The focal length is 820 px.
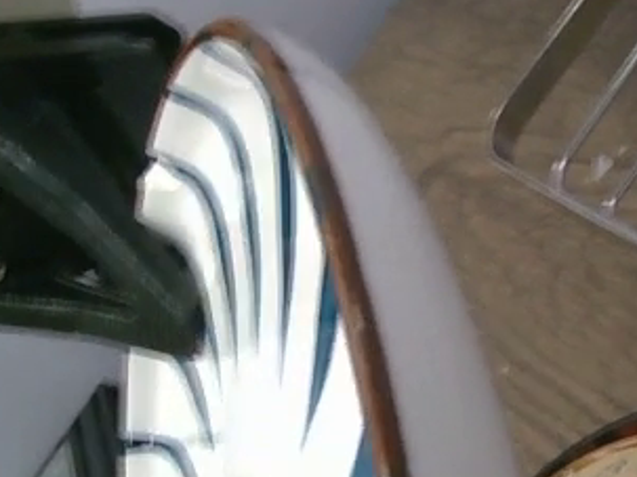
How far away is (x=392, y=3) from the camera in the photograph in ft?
2.57

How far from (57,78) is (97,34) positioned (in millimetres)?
19

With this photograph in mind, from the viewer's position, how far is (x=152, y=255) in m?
0.18

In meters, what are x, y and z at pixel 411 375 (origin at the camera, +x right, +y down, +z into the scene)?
(0.008, 0.012, 0.072)

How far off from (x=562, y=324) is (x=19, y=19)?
26.2 cm

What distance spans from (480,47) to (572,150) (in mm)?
161

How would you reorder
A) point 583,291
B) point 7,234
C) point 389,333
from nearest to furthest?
1. point 389,333
2. point 7,234
3. point 583,291

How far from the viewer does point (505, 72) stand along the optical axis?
0.53 metres

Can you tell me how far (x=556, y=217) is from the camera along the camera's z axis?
0.42 metres

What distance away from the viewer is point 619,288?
35.9 centimetres

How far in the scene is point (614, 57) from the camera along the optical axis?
44.9 cm

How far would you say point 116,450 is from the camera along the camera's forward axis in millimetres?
693

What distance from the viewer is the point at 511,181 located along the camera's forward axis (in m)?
0.46

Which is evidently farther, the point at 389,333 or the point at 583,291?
the point at 583,291

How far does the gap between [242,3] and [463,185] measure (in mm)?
331

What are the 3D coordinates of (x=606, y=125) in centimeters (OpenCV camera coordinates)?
(15.1, -6.0, 42.5)

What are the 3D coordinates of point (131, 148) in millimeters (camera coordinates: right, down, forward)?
(-44, -21, 207)

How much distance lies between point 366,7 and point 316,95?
2.328ft

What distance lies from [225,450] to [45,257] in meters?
0.08

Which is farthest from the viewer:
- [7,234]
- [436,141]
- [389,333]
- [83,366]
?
[83,366]

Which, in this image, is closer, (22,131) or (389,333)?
(389,333)

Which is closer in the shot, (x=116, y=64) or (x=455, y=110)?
(x=116, y=64)

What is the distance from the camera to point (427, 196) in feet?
1.72
